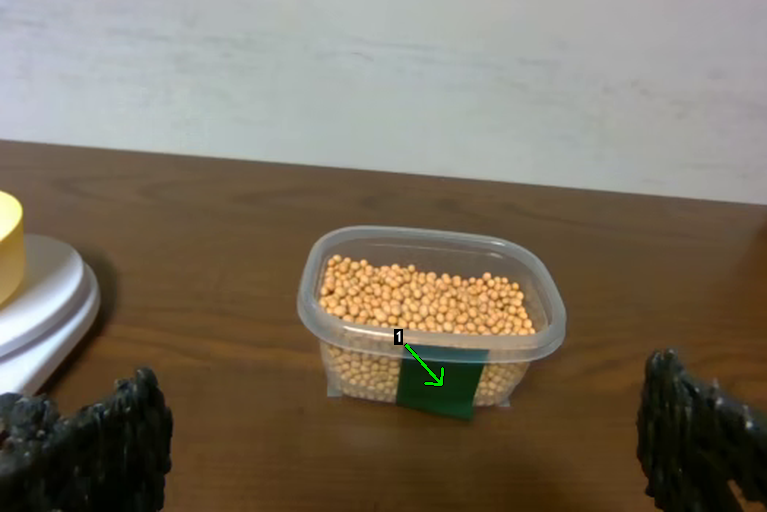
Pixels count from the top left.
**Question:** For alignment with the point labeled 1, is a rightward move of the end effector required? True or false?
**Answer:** true

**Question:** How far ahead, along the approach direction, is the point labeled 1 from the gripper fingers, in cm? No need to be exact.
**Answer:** approx. 15 cm

